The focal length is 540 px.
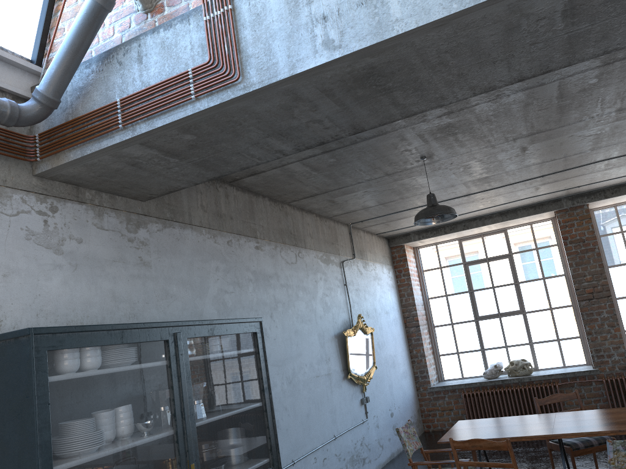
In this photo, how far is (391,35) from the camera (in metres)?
2.72

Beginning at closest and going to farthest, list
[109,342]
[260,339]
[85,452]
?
[85,452]
[109,342]
[260,339]

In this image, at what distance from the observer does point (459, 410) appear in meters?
10.3

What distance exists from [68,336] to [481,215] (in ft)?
28.5

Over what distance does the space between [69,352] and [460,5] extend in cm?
277

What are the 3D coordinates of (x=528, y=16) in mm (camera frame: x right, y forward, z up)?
(1082, 2723, 1098)

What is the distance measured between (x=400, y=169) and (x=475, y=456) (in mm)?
3330

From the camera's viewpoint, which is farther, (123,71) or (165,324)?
(165,324)

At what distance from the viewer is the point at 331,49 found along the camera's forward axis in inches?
113

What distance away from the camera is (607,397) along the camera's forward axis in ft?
30.0

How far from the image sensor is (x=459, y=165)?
682cm

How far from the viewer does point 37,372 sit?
9.33 ft

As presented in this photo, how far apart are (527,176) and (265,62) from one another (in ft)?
19.5

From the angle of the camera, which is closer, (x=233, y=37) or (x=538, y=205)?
(x=233, y=37)

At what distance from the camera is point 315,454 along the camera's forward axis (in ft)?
21.4

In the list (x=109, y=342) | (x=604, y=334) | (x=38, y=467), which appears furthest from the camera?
(x=604, y=334)

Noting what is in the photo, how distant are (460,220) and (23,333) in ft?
29.3

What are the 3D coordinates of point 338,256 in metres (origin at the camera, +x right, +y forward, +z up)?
(0.41, 8.62, -0.34)

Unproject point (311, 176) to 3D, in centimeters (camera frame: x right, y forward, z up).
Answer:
(-2, 634, 68)

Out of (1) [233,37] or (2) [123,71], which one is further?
(2) [123,71]

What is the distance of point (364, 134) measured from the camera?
5.27 metres

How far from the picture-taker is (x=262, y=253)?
644cm

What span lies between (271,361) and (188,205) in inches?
79.3
